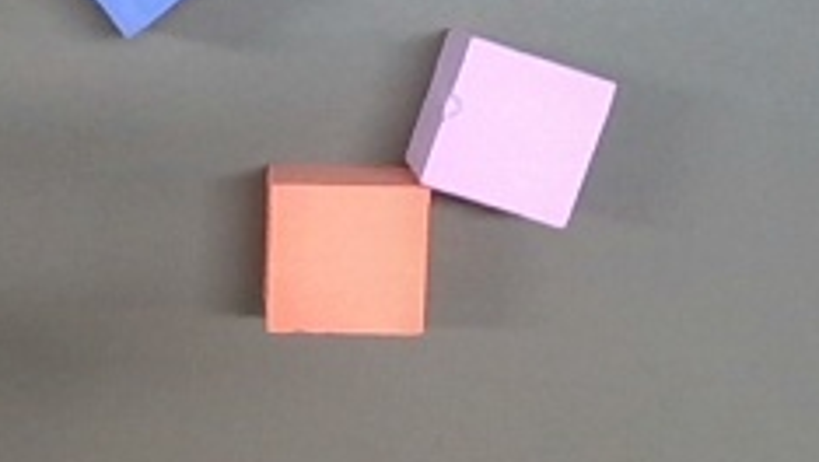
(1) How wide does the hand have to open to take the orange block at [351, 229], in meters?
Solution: 0.062 meters
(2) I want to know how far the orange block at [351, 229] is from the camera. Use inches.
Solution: 20.6 inches
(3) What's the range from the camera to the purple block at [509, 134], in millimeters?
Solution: 518 millimeters
